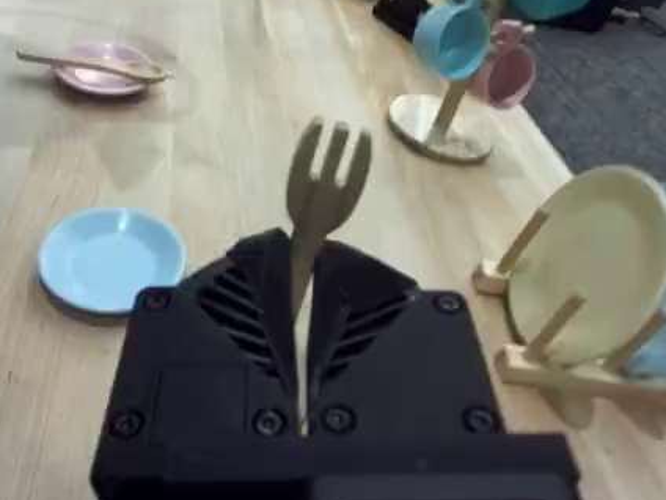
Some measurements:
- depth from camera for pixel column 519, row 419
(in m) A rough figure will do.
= 0.32
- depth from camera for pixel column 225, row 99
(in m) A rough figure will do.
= 0.49
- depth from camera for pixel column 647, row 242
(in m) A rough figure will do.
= 0.29
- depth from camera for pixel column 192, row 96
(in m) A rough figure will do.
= 0.47
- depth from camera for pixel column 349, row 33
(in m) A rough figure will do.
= 0.66
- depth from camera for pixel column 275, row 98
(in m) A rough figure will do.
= 0.51
